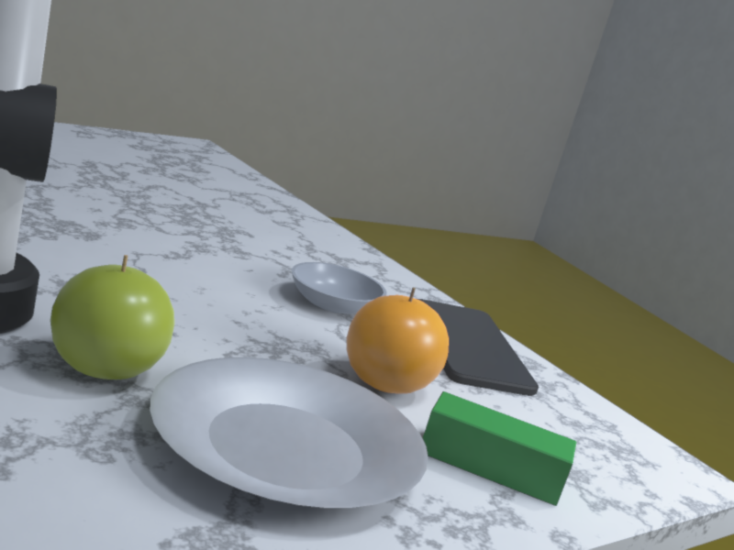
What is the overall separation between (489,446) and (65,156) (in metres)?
0.641

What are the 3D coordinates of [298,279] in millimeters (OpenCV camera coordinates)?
(-56, 3, 736)

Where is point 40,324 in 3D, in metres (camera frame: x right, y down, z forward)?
(-0.215, 0.032, 0.589)

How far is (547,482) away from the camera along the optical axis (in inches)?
21.16

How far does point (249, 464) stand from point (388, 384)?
14.4cm

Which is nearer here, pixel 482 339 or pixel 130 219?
pixel 482 339

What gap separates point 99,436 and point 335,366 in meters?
0.206

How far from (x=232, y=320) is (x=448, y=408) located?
201 millimetres

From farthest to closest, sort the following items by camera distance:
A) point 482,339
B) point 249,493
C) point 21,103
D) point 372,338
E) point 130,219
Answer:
point 130,219
point 482,339
point 372,338
point 21,103
point 249,493

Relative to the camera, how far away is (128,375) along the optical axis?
1.736ft

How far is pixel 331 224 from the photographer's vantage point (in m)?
1.004

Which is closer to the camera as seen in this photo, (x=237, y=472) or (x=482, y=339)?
(x=237, y=472)

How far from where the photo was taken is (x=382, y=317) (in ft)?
1.973

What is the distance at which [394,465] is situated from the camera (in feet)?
1.678

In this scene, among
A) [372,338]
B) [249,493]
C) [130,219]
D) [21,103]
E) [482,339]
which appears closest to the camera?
[249,493]

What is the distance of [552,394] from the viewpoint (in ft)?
2.311

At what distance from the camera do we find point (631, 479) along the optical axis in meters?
0.600

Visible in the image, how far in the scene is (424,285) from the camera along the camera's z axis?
0.881 m

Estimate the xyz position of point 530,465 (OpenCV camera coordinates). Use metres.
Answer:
(0.099, 0.115, 0.538)

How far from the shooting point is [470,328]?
773 mm

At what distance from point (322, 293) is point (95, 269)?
0.750 feet

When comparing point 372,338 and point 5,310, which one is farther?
point 372,338

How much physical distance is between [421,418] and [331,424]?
78 mm
